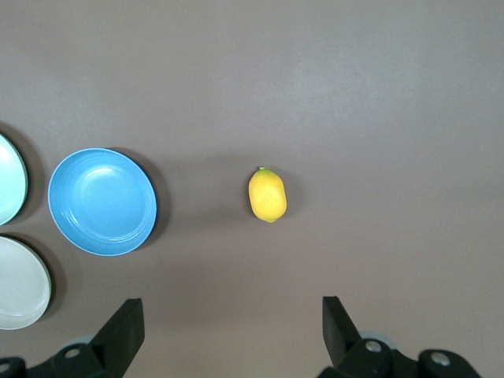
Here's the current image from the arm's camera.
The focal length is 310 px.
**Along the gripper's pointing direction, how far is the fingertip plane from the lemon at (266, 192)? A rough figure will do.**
32 cm

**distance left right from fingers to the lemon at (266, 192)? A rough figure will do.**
3 cm right

